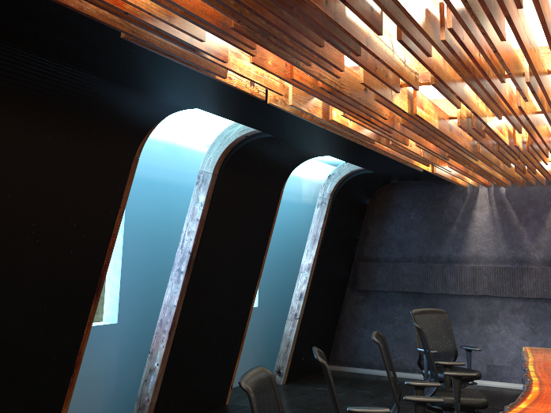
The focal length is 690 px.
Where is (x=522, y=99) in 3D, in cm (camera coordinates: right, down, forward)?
(182, -79, 506)

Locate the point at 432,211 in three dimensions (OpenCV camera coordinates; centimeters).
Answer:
(253, 7, 1131)

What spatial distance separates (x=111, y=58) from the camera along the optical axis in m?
4.41

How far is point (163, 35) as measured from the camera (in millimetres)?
3489

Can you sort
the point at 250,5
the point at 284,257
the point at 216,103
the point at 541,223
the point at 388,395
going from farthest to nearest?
1. the point at 284,257
2. the point at 541,223
3. the point at 388,395
4. the point at 216,103
5. the point at 250,5

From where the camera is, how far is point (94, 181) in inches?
228

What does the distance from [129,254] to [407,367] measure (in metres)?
5.35

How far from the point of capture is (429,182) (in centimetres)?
1135

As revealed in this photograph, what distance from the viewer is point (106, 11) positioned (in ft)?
10.2

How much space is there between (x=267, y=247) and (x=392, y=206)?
3381 millimetres

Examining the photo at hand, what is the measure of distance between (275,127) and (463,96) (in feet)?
7.52

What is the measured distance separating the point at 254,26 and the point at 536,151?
4.58 metres

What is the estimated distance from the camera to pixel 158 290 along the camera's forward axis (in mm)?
8540

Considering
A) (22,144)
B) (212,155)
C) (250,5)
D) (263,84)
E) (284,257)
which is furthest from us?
(284,257)

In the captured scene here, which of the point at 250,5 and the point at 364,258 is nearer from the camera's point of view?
the point at 250,5

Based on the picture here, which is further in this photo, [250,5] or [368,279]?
[368,279]

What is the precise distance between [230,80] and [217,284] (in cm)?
391

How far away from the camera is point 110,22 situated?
332cm

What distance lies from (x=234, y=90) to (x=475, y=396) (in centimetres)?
377

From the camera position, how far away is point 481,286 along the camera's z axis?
1089 cm

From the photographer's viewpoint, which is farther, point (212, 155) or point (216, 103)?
point (212, 155)

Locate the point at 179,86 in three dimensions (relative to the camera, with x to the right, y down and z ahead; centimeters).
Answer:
(-72, -89, 511)

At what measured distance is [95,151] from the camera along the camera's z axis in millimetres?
5688
